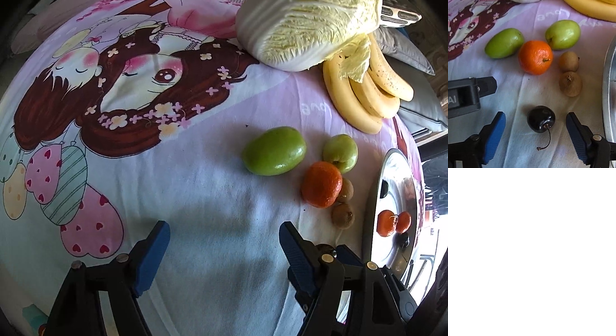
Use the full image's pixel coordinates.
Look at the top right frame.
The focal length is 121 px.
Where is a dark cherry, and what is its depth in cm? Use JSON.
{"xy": [541, 118], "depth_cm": 10.9}
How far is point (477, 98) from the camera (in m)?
0.06
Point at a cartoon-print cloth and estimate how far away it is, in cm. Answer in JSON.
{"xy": [454, 31], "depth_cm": 21.9}
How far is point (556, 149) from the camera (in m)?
0.11
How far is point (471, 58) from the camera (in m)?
0.17
